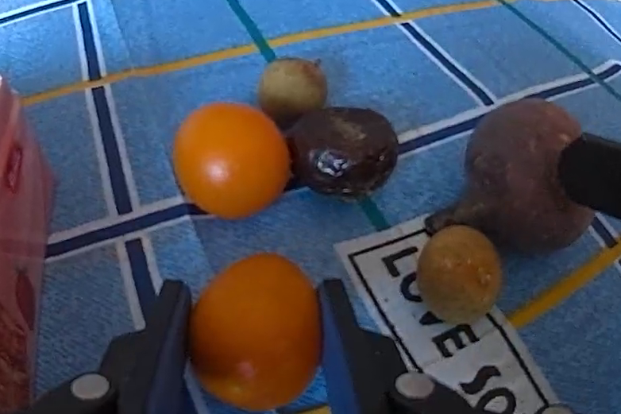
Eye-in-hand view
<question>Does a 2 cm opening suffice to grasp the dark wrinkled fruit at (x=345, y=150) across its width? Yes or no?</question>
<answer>No</answer>
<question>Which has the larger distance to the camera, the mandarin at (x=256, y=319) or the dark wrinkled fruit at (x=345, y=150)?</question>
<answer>The dark wrinkled fruit</answer>
